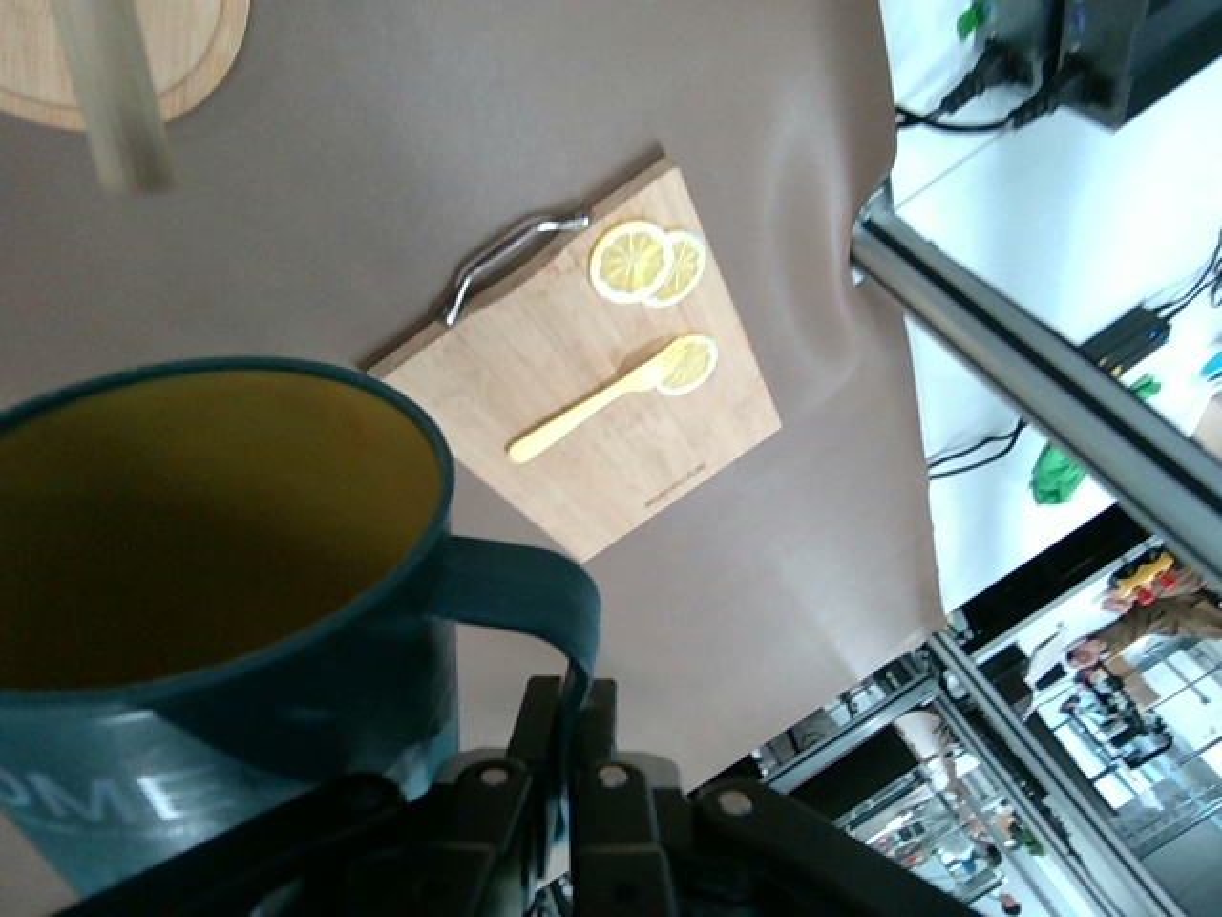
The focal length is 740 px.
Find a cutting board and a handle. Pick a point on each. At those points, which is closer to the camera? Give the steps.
Cutting board: at (537, 342), depth ≈ 51.1 cm
Handle: at (566, 421), depth ≈ 57.1 cm
Compare the depths: 51.1 < 57.1
Closer to the camera: cutting board
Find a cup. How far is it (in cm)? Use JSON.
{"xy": [239, 581], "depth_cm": 16.9}
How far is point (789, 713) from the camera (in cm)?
154.2
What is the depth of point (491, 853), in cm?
9.2
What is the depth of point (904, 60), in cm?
51.4
